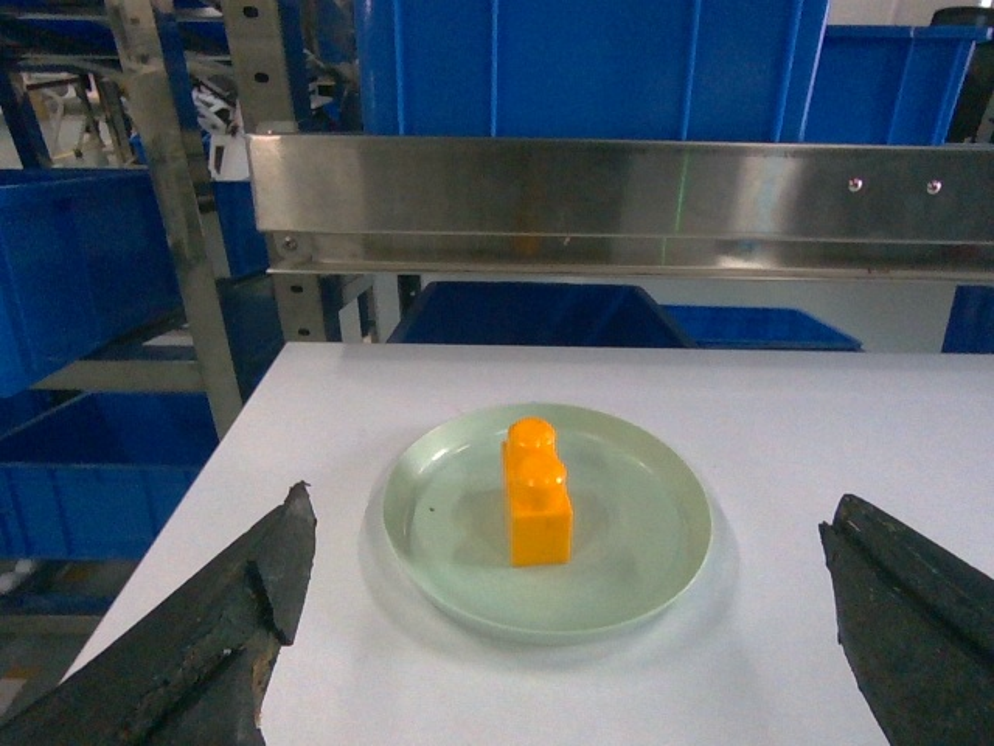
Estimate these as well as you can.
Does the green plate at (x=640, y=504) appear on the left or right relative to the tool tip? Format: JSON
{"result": "right"}
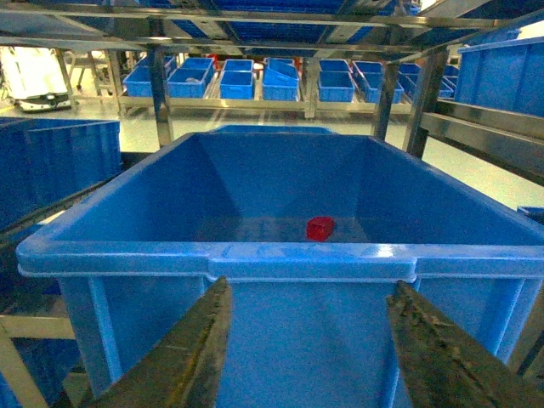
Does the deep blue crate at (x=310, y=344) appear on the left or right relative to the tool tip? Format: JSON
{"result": "right"}
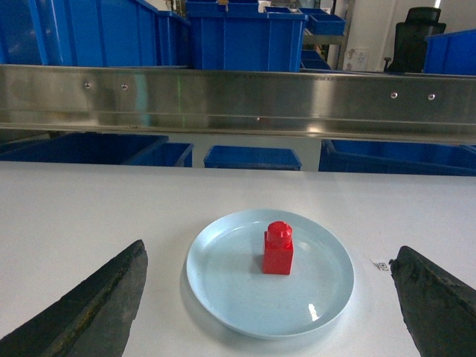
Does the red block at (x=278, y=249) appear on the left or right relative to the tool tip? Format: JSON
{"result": "right"}
